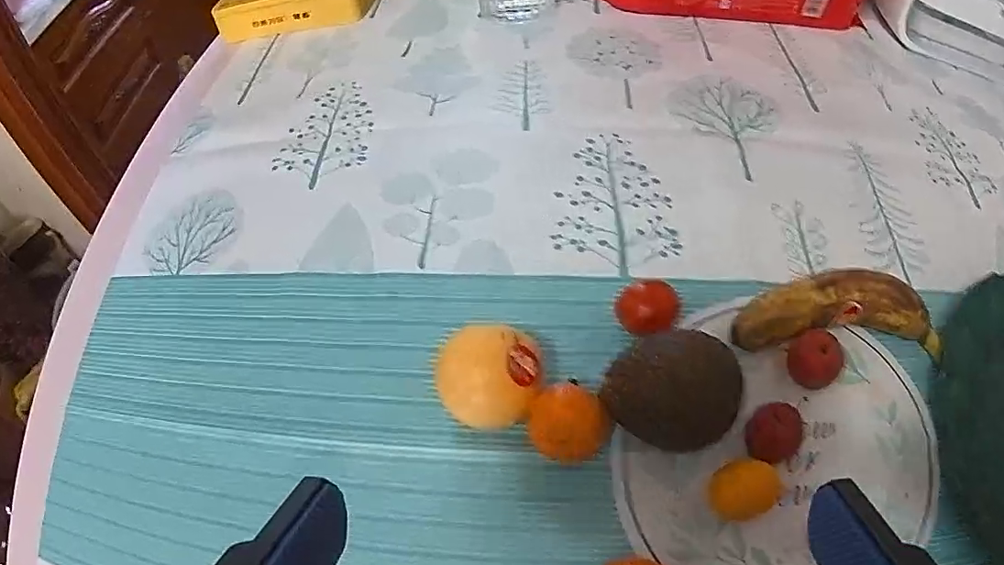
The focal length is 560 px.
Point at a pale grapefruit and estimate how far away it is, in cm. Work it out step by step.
Position in the image: (488, 374)
Endpoints: (433, 376), (543, 376)
Size in the image = 543 - 433 = 110 px
Real size ~ 5.5 cm
Depth = focal length * real size / size in the image = 560 * 5.5 / 110 = 28.0 cm
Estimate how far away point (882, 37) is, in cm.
51.9
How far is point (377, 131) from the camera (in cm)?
41.3
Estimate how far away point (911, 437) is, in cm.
29.9
